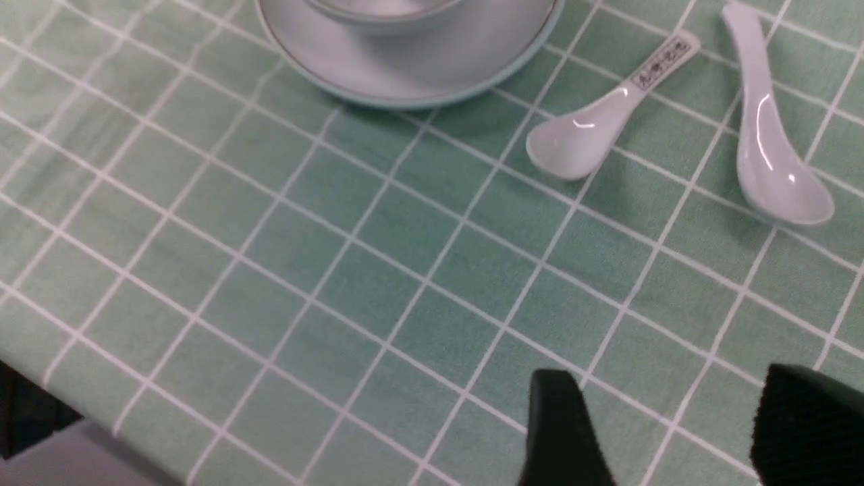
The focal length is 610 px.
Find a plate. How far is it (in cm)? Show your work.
Position in the image: (424, 69)
Edges: (283, 54), (534, 54)
Span in pixels = 534 - 283 = 251 px
True span ≈ 14.3 cm
Distance = focal length * true span / span in pixels = 610 * 14.3 / 251 = 34.8 cm
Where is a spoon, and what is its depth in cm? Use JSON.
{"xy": [571, 142], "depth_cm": 33.1}
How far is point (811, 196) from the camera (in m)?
0.32
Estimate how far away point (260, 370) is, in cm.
32.0
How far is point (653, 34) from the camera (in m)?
0.36
